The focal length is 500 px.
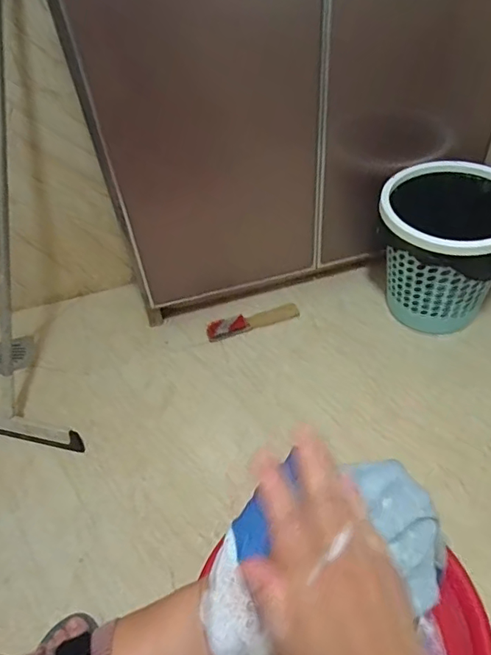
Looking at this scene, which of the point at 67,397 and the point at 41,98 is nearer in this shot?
the point at 41,98

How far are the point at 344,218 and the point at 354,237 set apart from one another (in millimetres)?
54

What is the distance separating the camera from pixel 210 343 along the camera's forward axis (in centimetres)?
109.8

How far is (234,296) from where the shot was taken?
1.183 m

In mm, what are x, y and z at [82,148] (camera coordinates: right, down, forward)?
(-331, -363, 1021)

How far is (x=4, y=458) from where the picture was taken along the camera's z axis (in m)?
0.954

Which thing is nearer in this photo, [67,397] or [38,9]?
[38,9]

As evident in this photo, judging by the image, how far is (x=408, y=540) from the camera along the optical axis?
35.7 cm

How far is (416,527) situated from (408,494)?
0.073 feet

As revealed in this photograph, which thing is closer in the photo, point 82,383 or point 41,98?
point 41,98

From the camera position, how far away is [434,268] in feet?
3.028

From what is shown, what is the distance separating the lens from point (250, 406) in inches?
38.86

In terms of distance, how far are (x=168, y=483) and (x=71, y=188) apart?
0.636 m

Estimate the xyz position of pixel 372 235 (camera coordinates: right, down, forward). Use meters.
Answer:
(0.297, -0.217, 1.175)

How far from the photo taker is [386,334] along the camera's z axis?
1.072m

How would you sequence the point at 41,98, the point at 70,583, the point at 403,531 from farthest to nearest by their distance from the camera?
the point at 41,98 → the point at 70,583 → the point at 403,531

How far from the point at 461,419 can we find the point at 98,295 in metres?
0.858

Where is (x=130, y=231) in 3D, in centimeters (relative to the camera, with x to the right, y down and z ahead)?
(-21.9, -18.3, 96.2)

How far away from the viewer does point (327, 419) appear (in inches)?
37.61

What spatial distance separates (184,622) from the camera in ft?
1.024

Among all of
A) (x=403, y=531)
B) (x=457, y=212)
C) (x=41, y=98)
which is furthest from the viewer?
(x=457, y=212)

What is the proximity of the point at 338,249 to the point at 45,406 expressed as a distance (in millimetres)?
724

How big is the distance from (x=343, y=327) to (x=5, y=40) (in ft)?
2.640
